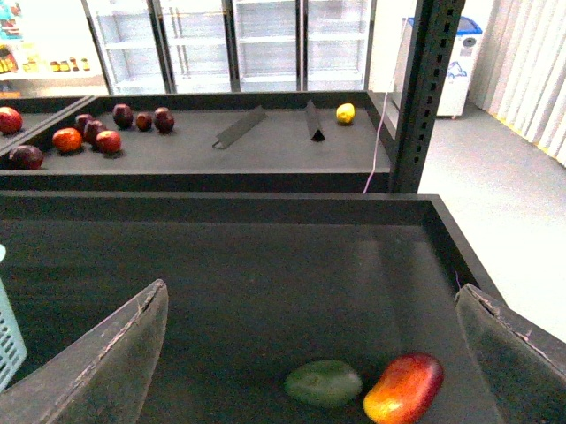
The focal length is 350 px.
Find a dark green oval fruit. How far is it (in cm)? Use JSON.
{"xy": [325, 384], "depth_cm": 44.0}
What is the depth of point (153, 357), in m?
0.09
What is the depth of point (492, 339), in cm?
8.4
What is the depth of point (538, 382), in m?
0.07
